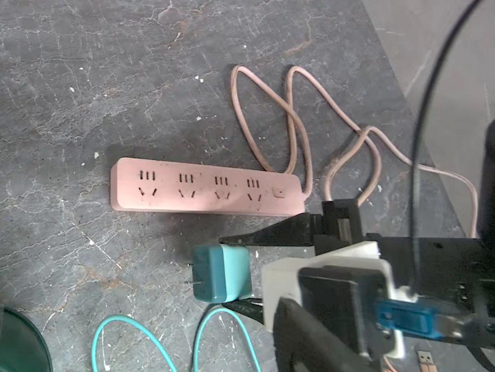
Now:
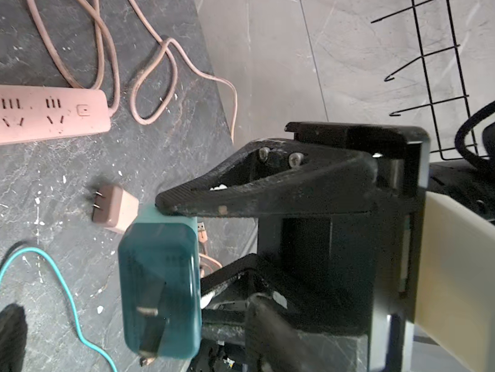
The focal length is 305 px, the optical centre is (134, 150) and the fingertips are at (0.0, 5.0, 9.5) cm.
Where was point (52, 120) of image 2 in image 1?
[251, 197]
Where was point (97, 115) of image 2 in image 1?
[291, 198]
